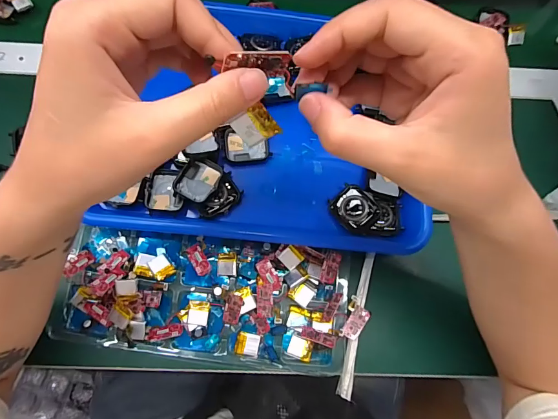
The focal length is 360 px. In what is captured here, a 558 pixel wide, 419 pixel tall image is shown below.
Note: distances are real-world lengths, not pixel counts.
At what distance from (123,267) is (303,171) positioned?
0.19m

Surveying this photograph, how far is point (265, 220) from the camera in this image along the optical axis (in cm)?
34.6

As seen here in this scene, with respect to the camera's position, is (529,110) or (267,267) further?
(529,110)

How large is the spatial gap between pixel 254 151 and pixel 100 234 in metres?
0.17

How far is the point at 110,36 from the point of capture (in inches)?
4.90

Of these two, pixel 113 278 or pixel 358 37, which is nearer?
pixel 358 37

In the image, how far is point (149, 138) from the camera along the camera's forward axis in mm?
133

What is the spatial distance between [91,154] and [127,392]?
450mm

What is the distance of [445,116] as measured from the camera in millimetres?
156

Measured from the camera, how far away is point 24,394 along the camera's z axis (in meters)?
0.72

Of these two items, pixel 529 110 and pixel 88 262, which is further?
pixel 529 110

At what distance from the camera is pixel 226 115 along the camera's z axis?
14.6 cm

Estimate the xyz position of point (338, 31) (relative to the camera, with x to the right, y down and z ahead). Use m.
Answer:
(0.024, -0.074, 0.152)

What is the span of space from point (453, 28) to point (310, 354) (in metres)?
0.27

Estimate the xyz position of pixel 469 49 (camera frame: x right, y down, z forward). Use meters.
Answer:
(0.072, -0.061, 0.144)

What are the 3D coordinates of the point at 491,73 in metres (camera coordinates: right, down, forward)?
(0.082, -0.053, 0.147)

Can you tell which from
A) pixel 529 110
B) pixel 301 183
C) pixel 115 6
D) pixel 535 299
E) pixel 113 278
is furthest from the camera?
pixel 529 110

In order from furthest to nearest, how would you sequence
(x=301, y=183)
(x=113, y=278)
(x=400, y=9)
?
1. (x=301, y=183)
2. (x=113, y=278)
3. (x=400, y=9)

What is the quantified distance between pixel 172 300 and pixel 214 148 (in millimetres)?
143

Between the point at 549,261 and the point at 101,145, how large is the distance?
242 millimetres

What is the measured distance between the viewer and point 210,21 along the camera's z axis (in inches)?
5.57

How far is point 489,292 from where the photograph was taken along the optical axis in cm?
24.9

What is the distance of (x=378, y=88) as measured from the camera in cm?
19.7
